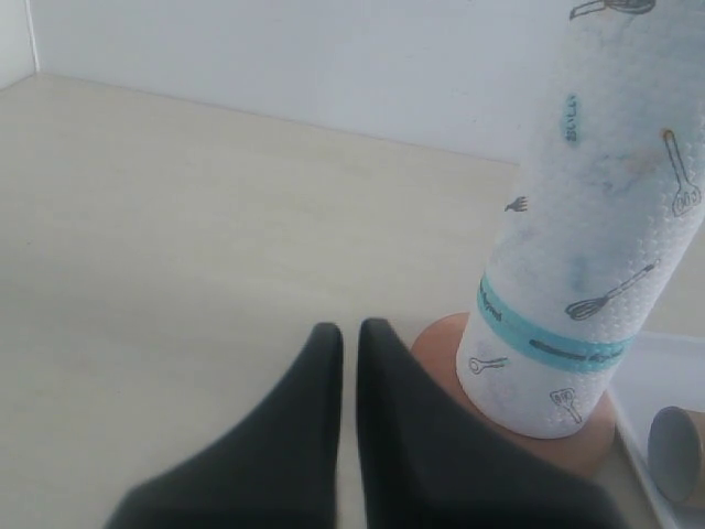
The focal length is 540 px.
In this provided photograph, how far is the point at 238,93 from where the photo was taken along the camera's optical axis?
701 millimetres

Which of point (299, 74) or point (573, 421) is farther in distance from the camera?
point (299, 74)

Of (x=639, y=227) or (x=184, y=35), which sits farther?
(x=184, y=35)

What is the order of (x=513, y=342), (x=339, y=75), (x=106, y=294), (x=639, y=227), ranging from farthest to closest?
(x=339, y=75) > (x=106, y=294) > (x=513, y=342) > (x=639, y=227)

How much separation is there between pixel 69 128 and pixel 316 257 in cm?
33.8

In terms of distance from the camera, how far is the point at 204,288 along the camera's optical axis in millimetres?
412

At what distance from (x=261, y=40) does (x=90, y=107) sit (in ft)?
0.717

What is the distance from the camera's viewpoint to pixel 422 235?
0.521 m

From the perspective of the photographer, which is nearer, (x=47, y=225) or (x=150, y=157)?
(x=47, y=225)

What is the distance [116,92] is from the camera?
0.705 m

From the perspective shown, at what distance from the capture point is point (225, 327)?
380mm

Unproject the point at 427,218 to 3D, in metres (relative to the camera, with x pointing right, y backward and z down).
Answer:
(0.079, -0.551, -0.022)

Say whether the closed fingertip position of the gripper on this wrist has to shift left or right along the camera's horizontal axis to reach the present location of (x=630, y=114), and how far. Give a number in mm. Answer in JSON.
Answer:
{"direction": "right", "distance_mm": 106}

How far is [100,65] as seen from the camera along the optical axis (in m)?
0.711

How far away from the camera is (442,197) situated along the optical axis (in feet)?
1.941

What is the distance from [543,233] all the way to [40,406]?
0.287 metres

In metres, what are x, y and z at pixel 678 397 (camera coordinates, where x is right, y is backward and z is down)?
(0.230, -0.385, 0.111)

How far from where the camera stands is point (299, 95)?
0.690 meters

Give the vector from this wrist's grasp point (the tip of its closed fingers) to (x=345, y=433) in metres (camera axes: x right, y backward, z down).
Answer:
(-0.005, -0.209, 0.085)

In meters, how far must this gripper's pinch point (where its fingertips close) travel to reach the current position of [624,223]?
0.160

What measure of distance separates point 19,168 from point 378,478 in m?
0.546

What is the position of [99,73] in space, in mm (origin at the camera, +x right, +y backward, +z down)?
(-329, -718, -219)

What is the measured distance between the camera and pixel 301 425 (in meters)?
0.073

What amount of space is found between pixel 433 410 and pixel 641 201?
0.594ft

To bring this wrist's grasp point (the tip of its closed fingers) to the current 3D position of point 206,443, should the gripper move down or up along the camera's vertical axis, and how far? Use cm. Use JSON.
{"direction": "down", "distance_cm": 8.2}

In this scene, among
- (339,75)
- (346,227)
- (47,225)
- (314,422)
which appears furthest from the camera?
(339,75)

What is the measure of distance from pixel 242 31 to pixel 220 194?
24.2cm
